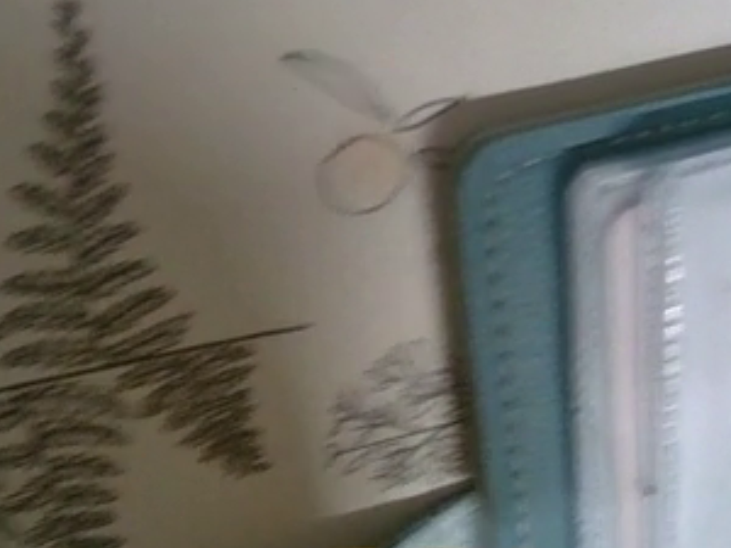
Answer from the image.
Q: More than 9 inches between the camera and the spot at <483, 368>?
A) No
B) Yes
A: A
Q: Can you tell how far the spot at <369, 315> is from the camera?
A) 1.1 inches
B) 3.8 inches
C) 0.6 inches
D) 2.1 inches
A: B
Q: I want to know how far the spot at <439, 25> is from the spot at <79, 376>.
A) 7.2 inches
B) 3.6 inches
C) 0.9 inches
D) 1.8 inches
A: D
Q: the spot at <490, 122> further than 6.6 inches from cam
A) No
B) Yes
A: A
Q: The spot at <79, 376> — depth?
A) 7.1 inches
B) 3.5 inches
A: B
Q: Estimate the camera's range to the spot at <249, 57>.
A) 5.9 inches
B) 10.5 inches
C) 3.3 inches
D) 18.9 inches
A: C
